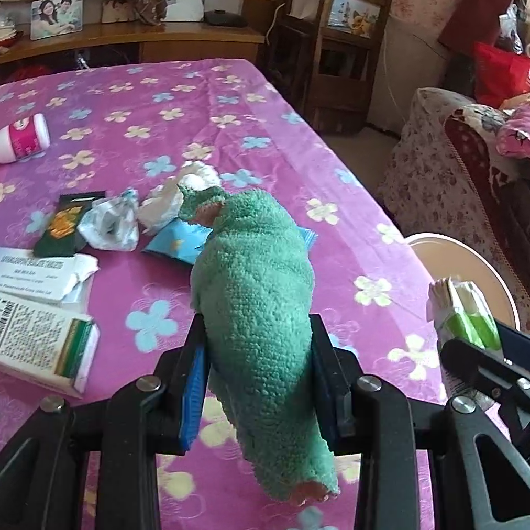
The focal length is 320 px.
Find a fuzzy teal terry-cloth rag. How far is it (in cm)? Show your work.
Location: (253, 282)
Edge pixels: (208, 347), (311, 334)
Size in the image = sqrt((311 - 208)**2 + (347 - 334)**2) = 104 px
Real size ~ 3.4 cm
Depth = focal length * real size / size in the image = 320 * 3.4 / 104 = 10.5 cm
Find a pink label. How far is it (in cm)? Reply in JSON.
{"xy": [23, 131], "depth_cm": 29.5}
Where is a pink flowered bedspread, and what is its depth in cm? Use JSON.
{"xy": [168, 117], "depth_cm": 43.9}
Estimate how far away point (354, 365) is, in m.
0.09
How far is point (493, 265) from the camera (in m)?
0.63
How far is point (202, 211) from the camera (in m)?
0.13
